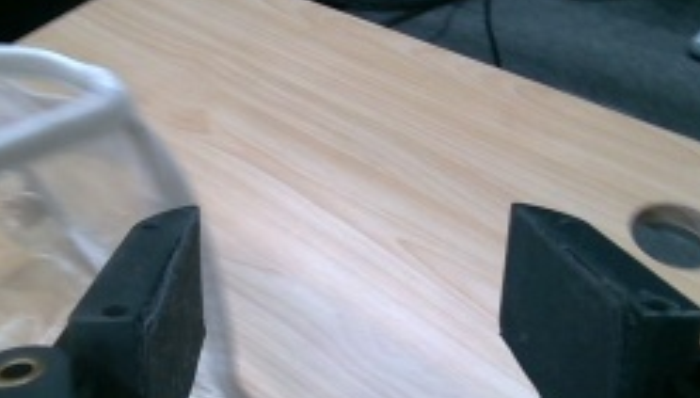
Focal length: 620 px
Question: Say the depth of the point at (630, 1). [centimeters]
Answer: 169.9 cm

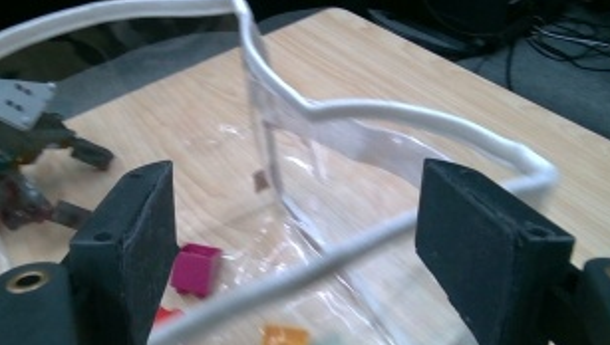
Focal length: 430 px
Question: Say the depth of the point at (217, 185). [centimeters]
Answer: 41.5 cm

